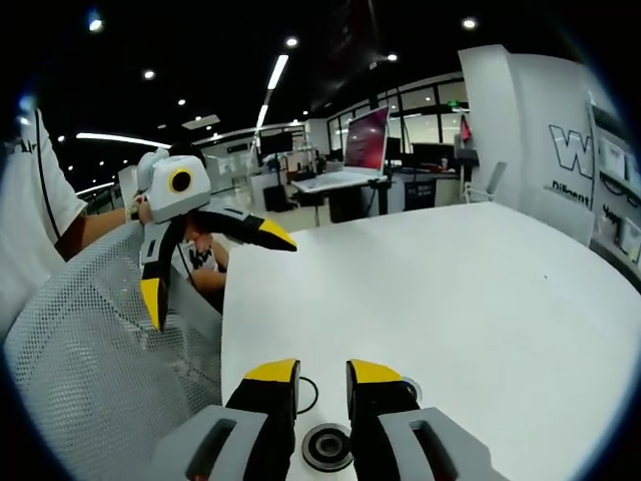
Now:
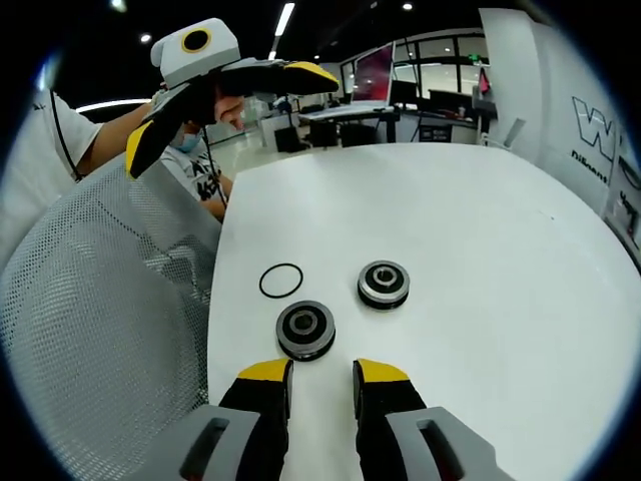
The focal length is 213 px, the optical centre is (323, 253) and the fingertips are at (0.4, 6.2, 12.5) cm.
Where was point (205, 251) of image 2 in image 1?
[206, 342]
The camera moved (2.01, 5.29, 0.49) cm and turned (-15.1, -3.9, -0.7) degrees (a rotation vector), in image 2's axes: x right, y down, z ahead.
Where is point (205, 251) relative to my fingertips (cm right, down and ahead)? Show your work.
Same point in image 1: (206, 342)
Lens distortion: too large to triangulate
Depth by eye ≈ 26.0 cm
Right of the camera ≈ -16.1 cm
Down from the camera ≈ -0.4 cm
Offset = (right, down, depth) - fingertips = (-16.1, -0.4, 26.0) - (0.4, 6.2, 12.5) = (-16.5, -6.6, 13.5) cm
Would the fingertips close on that exact spot? no
